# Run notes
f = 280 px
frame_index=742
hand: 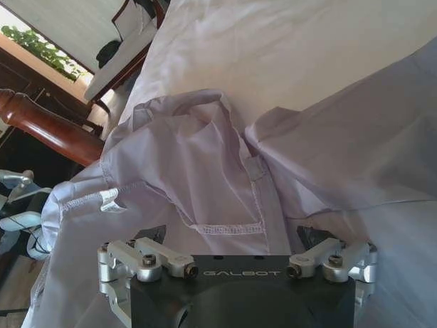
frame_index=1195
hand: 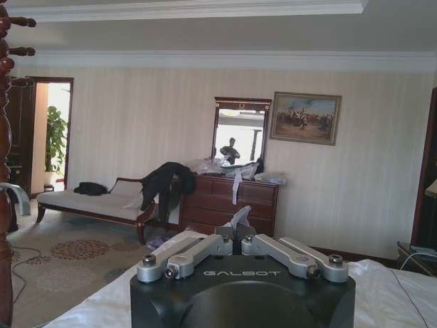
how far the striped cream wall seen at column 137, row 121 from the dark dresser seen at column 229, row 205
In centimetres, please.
192.8 cm.

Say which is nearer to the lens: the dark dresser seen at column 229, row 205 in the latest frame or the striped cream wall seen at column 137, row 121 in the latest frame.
The dark dresser.

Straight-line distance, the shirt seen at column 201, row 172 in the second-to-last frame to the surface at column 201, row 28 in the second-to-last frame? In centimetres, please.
46.5 cm.

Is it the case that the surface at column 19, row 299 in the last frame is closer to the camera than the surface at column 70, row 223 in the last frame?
Yes.

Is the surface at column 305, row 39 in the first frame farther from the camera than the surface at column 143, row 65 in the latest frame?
No.

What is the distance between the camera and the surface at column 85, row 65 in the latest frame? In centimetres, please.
435.7 cm.

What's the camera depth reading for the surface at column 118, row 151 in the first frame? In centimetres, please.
35.9 cm.

